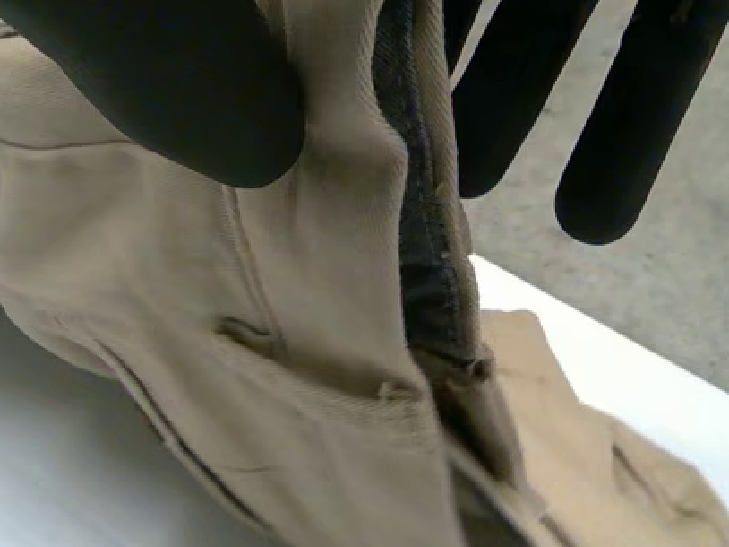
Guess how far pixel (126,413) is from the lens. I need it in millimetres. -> The camera is 337 millimetres from pixel (126,413).
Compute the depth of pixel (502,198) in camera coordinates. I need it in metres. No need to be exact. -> About 0.67 metres from the camera.
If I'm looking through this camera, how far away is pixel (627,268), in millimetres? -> 637 millimetres.
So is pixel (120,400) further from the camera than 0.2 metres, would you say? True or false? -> true
